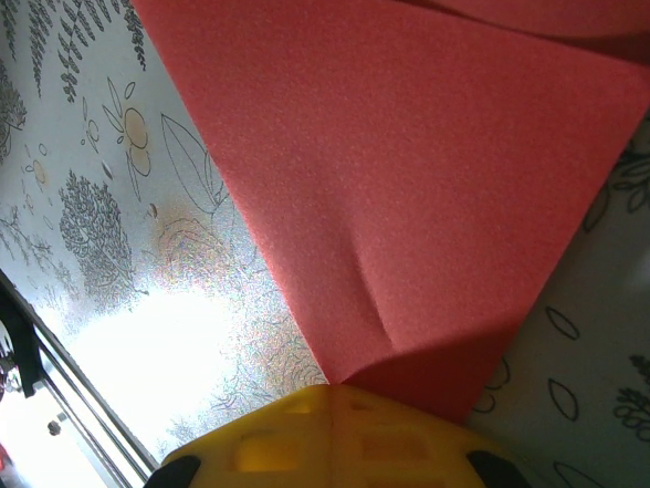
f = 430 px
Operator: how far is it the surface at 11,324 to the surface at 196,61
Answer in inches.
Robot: Just about 9.9in.
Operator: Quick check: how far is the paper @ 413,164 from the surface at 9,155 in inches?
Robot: I get 7.5in.
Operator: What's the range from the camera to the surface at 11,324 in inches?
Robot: Depth: 10.1in.
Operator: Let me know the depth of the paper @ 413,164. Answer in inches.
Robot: Roughly 2.4in.
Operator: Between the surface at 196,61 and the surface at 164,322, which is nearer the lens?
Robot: The surface at 196,61, I think.
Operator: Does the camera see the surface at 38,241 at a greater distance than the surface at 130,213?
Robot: yes
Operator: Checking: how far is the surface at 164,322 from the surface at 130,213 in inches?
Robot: roughly 1.4in
